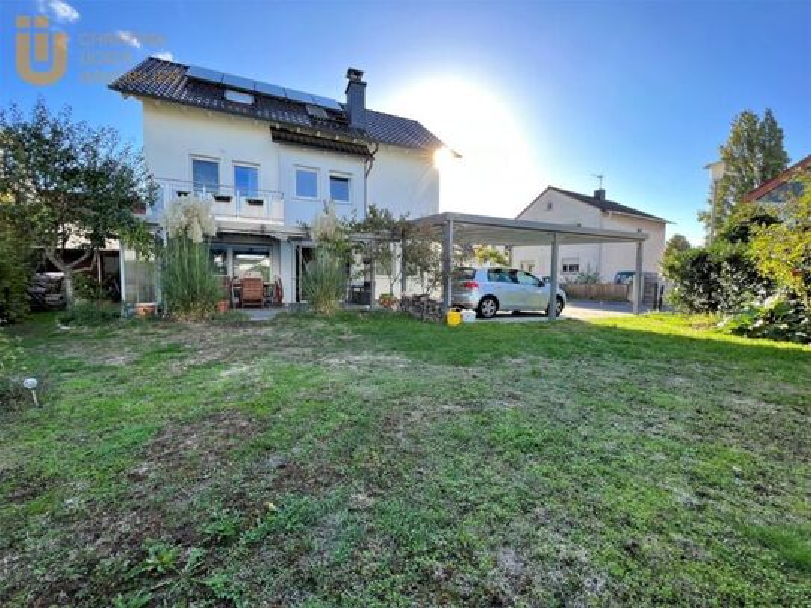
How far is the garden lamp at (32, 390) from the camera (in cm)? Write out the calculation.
Edges: (34, 377), (35, 407)
Real size ≈ 26.4 cm
Apparent size = √((35 − 34)² + (407 − 377)²) = 30 px
Focal length ≈ 390 px
Depth = focal length × real size ÷ apparent size = 390 × 26.4 ÷ 30 = 343.2 cm
